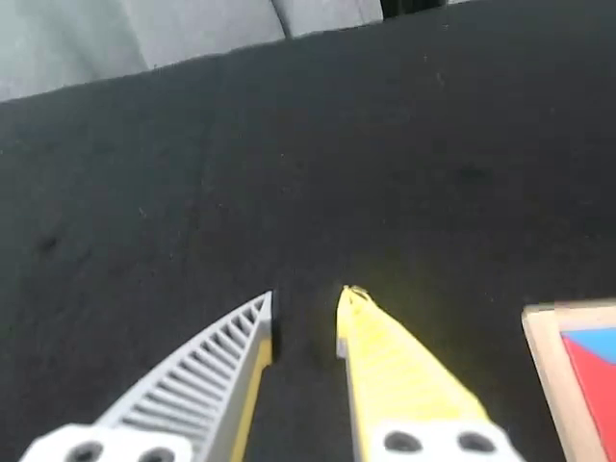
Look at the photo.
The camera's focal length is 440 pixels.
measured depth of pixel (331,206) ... 25.1 centimetres.
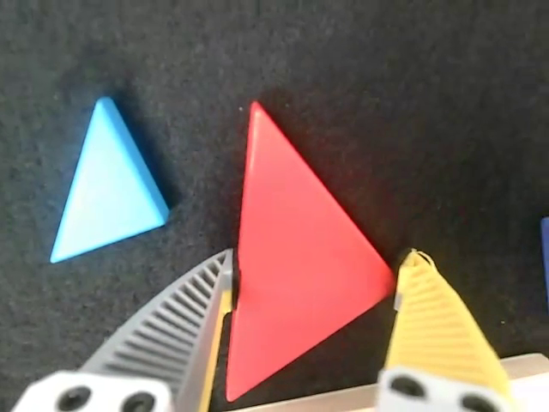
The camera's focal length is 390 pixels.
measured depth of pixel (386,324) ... 12.7 centimetres.
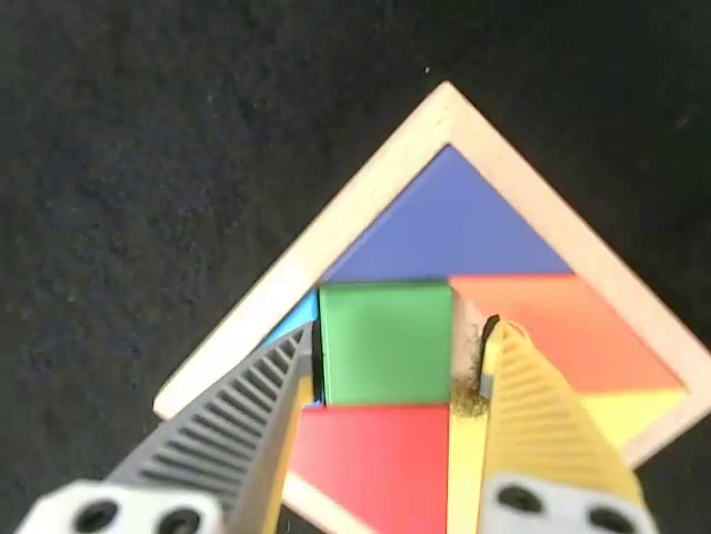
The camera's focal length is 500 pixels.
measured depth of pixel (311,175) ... 12.8 centimetres.
